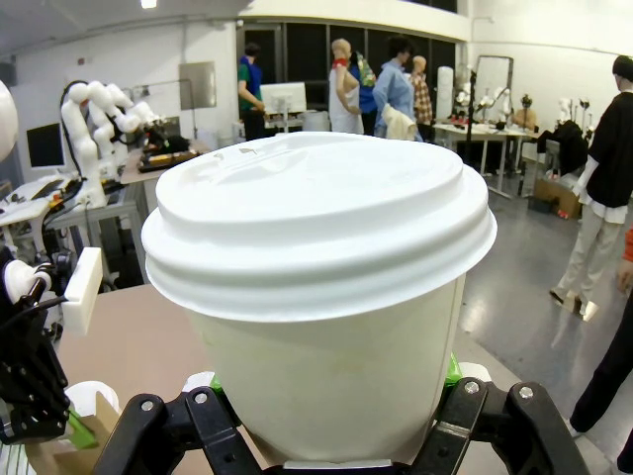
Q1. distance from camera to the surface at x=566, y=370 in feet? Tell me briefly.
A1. 5.3 ft or so.

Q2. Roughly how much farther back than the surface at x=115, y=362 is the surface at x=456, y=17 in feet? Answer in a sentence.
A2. The surface at x=456, y=17 sits 18.3 ft further back.

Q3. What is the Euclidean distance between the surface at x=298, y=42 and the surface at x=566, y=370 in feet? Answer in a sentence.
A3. The distance is about 20.0 ft.

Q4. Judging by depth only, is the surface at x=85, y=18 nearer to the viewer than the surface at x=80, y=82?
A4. no

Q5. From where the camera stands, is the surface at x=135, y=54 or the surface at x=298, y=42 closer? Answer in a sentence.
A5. The surface at x=135, y=54 is closer.

